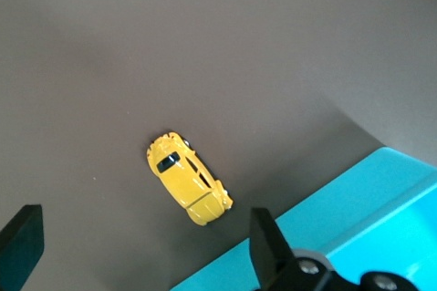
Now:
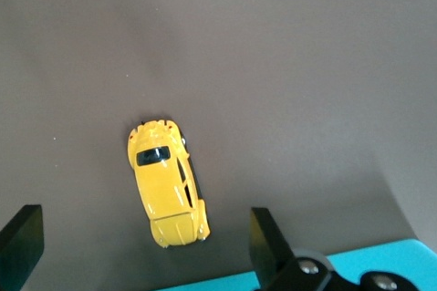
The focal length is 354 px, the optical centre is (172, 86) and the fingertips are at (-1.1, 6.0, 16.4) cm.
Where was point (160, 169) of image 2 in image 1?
[177, 169]
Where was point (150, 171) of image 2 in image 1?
[170, 173]
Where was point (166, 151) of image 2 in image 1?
[176, 155]
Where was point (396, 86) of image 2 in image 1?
[320, 43]
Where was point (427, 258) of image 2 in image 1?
[397, 159]
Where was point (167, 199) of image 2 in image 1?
[190, 189]
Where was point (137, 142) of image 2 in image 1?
[153, 157]
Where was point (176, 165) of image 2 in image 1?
[187, 162]
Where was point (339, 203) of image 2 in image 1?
[317, 143]
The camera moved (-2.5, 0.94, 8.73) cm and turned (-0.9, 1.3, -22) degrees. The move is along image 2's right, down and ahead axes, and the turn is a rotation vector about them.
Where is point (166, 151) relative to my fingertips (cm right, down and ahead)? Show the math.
Match in image 1: (176, 155)
Lens distortion: small
With the camera's turn undone = (176, 155) rotated by (0.9, -1.3, 22) degrees = (143, 144)
Parallax in x = 143 - 166 = -23 px
Pixels from centre = 143 - 172 = -29 px
Depth = (focal length * move right - pixels from centre * move ahead) / parallax = (354 * (-2.5) - (-29) * 8.73) / (-23) = (-885 - (-253.17)) / (-23) = -631.83 / (-23) = 27.5 cm
Right of the camera = (x - centre x) * depth / focal length = (166 - 172) * 27.5 / 354 = -0.5 cm
Down from the camera = (y - centre y) * depth / focal length = (151 - 86) * 27.5 / 354 = 5.0 cm
From the fingertips = (right, down, depth) - fingertips = (-0.5, 5.0, 27.5) - (-1.1, 6.0, 16.4) = (0.6, -1.0, 11.1) cm
Between the fingers? no
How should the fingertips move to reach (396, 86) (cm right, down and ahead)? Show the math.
Match in image 1: (320, 43)
Lens distortion: small
With the camera's turn undone = (320, 43) rotated by (0.9, -1.3, 22) degrees = (317, 95)
Parallax in x = 317 - 396 = -79 px
Pixels from centre = 317 - 172 = 145 px
Depth = (focal length * move right - pixels from centre * move ahead) / parallax = (354 * (-2.5) - 145 * 8.73) / (-79) = (-885 - 1265.85) / (-79) = -2150.85 / (-79) = 27.2 cm
Right of the camera = (x - centre x) * depth / focal length = (396 - 172) * 27.2 / 354 = 17.2 cm
Down from the camera = (y - centre y) * depth / focal length = (86 - 86) * 27.2 / 354 = 0.0 cm
From the fingertips = (right, down, depth) - fingertips = (17.2, 0.0, 27.2) - (-1.1, 6.0, 16.4) = (18.3, -6.0, 10.8) cm
Between the fingers? no
